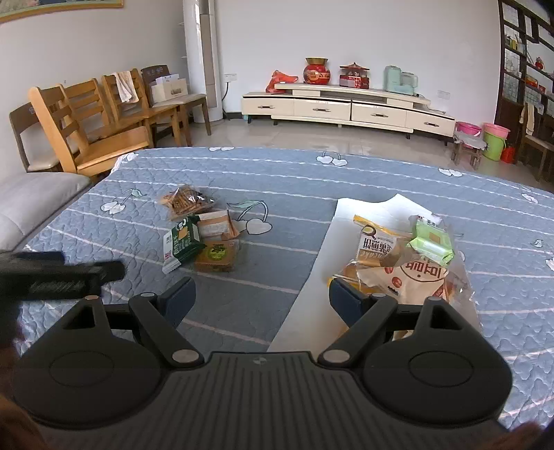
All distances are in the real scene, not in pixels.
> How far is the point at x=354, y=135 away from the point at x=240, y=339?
Measured point to point, the point at x=354, y=135 and the point at x=240, y=339 are 250.8 cm apart.
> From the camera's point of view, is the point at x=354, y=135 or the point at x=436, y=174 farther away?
For the point at x=436, y=174 versus the point at x=354, y=135, the deeper object is the point at x=354, y=135.
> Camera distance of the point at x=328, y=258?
The camera is separated from the point at x=328, y=258 by 32.4 cm.
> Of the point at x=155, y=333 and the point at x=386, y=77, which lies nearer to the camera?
When the point at x=155, y=333 and the point at x=386, y=77 are compared by distance to the camera, the closer is the point at x=155, y=333.
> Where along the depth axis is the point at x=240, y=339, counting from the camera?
The camera is separated from the point at x=240, y=339 by 23.9 cm.
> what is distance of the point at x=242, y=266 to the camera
The photo places the point at x=242, y=266 at a depth of 32.4 cm.
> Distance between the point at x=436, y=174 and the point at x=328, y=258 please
The point at x=328, y=258 lies at a distance from the point at x=436, y=174 of about 41.9 cm.
